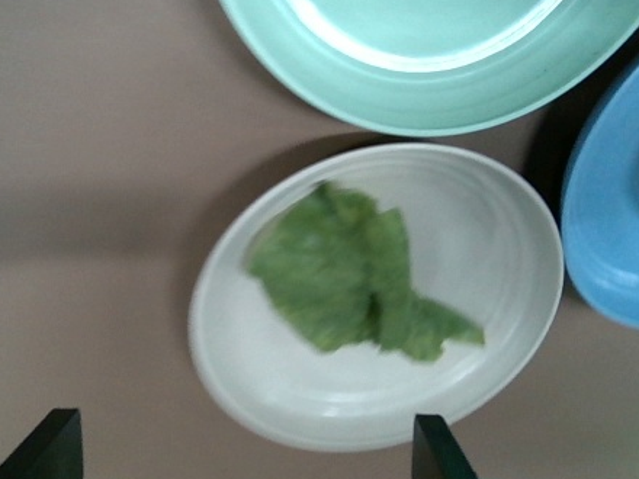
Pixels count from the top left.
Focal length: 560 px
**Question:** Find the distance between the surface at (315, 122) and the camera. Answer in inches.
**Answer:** 10.5 in

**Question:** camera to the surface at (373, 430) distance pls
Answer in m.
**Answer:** 0.357 m

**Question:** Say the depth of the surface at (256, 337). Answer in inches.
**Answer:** 12.2 in

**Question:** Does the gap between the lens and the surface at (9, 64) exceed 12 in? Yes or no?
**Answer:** no

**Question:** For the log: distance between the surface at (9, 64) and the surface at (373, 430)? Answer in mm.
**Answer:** 285 mm

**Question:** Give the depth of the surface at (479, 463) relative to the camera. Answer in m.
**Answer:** 0.428 m

